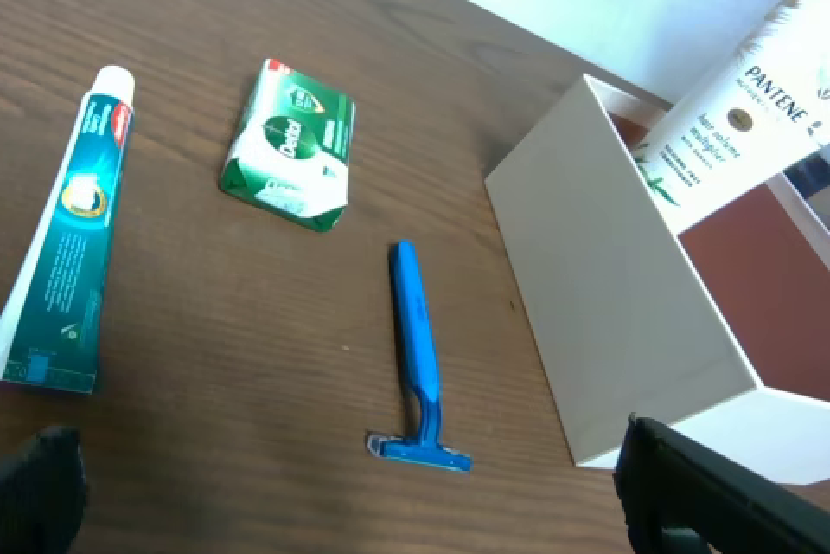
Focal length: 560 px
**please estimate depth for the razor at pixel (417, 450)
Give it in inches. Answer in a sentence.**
The razor at pixel (417, 450) is at a depth of 8.6in.

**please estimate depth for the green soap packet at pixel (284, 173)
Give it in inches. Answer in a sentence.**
The green soap packet at pixel (284, 173) is at a depth of 10.0in.

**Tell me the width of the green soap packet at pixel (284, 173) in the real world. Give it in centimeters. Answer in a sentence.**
The green soap packet at pixel (284, 173) is roughly 5.4cm across.

